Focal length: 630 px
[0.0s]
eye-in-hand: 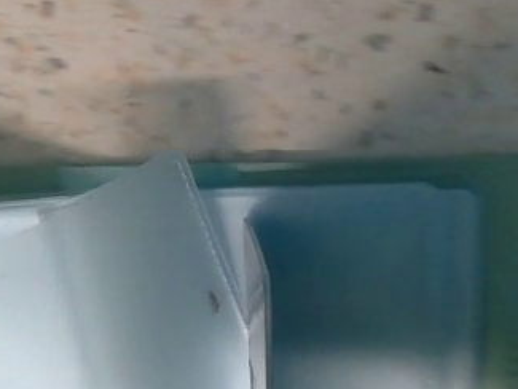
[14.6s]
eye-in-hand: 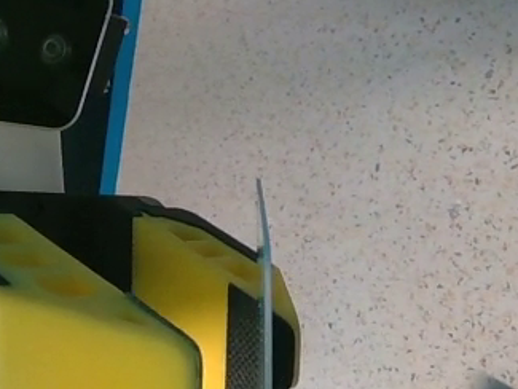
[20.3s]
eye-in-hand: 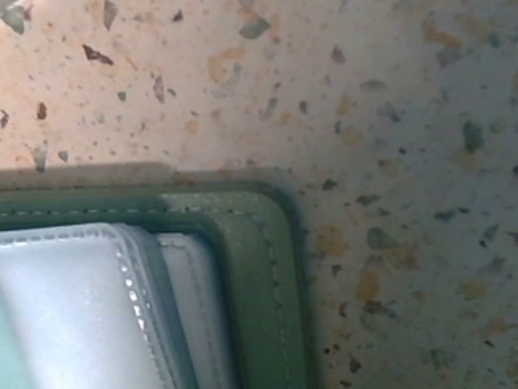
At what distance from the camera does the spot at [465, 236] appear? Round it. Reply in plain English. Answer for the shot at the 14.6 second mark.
Around 13 inches.
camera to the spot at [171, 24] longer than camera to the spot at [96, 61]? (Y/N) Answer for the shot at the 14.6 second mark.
Y.
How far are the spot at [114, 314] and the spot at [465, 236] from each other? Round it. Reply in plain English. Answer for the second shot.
That's roughly 10 inches.
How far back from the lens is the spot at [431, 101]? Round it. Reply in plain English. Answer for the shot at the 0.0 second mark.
5 inches, roughly.
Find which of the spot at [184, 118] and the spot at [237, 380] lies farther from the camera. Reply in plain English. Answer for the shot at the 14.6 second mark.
The spot at [184, 118] is farther.
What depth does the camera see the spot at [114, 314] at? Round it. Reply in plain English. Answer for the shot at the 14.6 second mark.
Roughly 4 inches from the viewpoint.
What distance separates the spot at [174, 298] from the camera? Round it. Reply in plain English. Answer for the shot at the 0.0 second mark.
Close to 5 inches.
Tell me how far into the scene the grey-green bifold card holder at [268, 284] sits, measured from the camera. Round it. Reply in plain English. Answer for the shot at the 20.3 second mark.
Depth: 3 inches.
